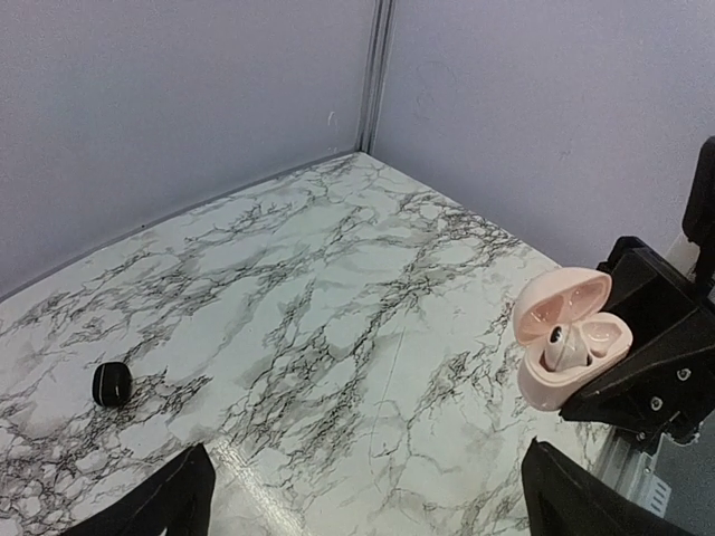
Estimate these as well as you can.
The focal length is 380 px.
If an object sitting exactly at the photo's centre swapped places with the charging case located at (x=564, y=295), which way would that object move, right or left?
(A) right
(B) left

(A)

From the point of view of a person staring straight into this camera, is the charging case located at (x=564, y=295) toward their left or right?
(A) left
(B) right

(A)

